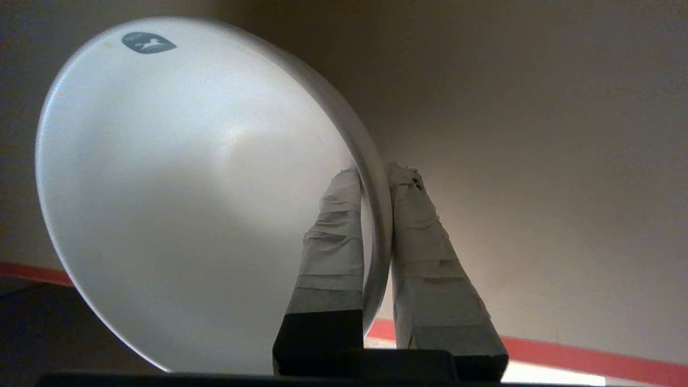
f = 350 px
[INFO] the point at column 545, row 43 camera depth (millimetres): 123
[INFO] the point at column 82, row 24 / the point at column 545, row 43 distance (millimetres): 232
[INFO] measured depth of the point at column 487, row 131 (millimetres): 133
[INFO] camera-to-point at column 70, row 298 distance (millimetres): 474
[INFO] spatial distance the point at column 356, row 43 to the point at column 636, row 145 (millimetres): 110
